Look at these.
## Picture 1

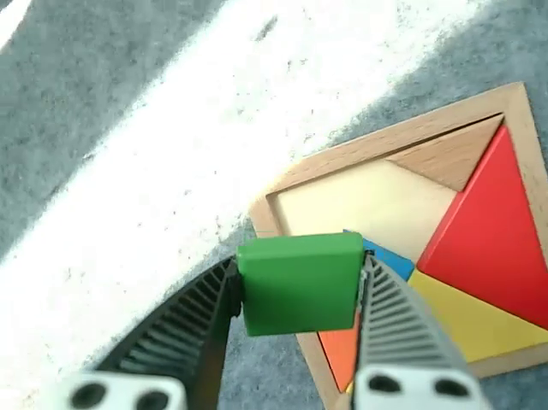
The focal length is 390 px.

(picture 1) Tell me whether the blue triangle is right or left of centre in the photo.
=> Right
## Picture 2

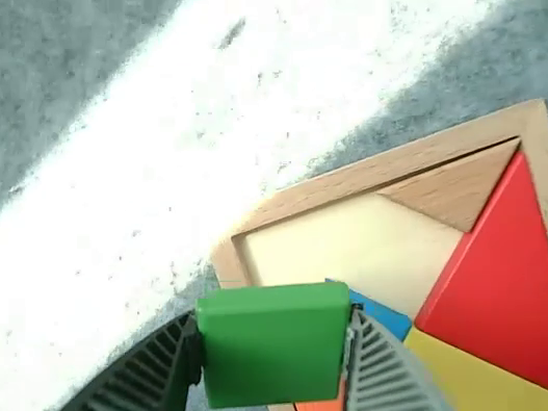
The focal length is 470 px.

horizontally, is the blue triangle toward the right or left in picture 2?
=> Right
